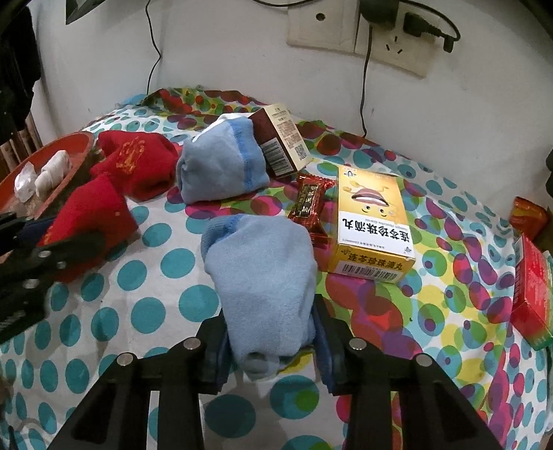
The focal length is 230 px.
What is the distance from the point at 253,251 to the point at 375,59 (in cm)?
24.5

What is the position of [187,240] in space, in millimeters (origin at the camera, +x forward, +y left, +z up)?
(154, 63, -10)

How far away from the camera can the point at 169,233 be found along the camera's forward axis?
6.19 inches

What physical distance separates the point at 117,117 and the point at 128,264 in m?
0.323

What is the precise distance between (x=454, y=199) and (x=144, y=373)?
30.9cm

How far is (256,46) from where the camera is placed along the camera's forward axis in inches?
9.31

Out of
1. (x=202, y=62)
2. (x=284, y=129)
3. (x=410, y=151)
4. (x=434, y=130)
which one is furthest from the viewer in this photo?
(x=202, y=62)

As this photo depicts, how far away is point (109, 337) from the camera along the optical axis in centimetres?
9.9

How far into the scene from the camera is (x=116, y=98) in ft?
1.356

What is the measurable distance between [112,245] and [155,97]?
33.6 cm

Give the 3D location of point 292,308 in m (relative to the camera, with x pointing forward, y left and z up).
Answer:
(0.087, -0.006, -0.033)

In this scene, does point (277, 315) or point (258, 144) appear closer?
point (277, 315)

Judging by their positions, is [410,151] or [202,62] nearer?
[410,151]

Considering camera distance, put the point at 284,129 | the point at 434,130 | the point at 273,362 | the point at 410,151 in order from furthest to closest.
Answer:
the point at 410,151
the point at 434,130
the point at 284,129
the point at 273,362

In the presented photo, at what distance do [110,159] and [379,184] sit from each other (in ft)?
0.755

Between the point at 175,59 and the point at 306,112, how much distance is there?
0.253m

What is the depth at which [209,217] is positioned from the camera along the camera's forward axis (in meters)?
0.170

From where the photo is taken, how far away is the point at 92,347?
0.092 m

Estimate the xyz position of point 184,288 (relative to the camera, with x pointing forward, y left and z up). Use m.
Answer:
(0.129, 0.057, -0.038)

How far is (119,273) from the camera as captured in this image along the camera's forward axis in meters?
0.131

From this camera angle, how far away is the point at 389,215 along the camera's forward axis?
13.7 cm

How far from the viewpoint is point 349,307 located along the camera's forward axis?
12.5 centimetres

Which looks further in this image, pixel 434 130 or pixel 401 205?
pixel 434 130
